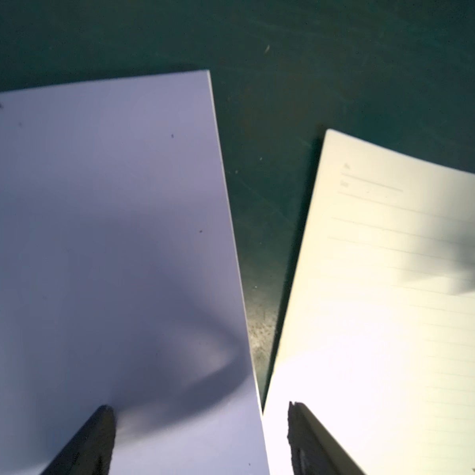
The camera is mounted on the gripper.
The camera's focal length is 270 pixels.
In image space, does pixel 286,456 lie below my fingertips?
Yes.

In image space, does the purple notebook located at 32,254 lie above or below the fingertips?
Above.

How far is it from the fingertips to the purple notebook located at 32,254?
7.8 cm.

